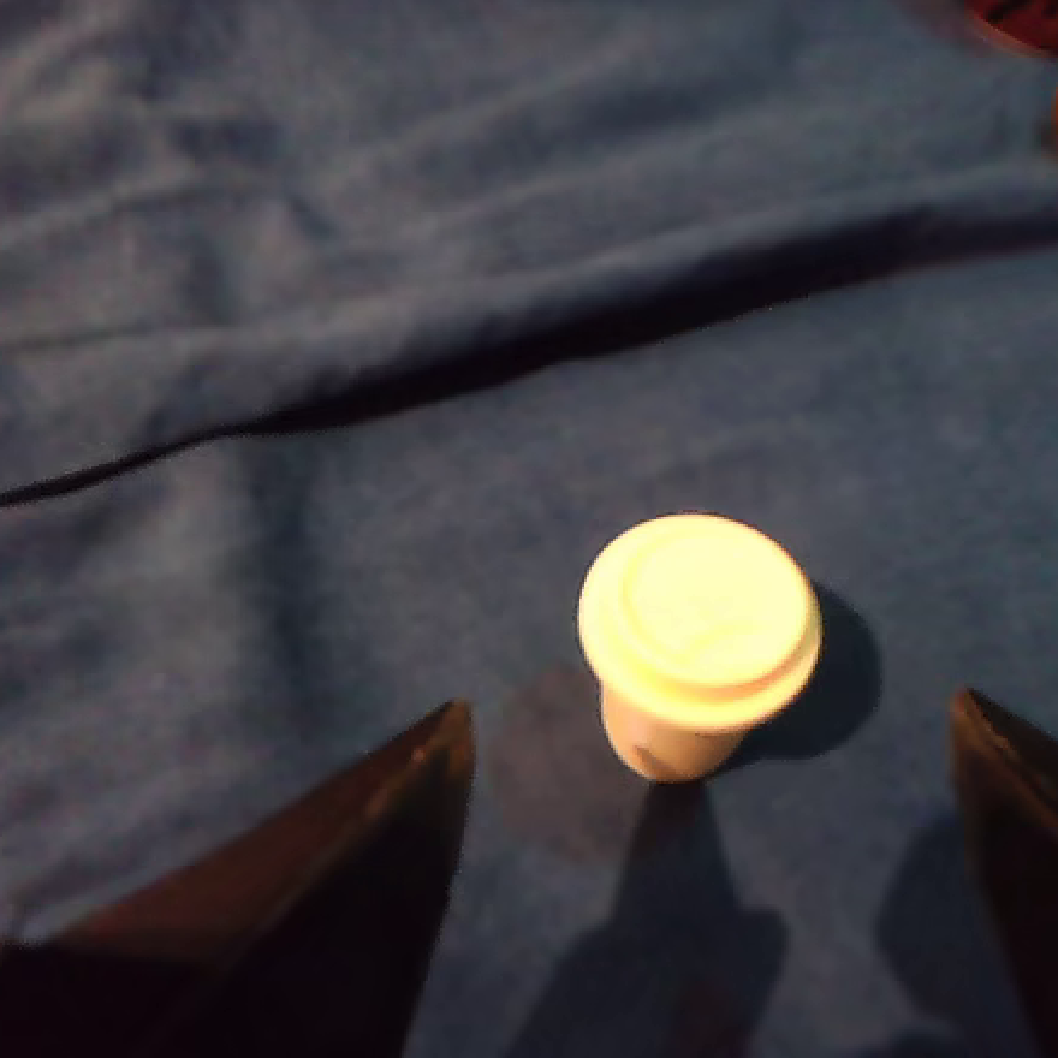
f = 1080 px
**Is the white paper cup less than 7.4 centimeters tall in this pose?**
yes

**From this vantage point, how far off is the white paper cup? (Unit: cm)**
15.4

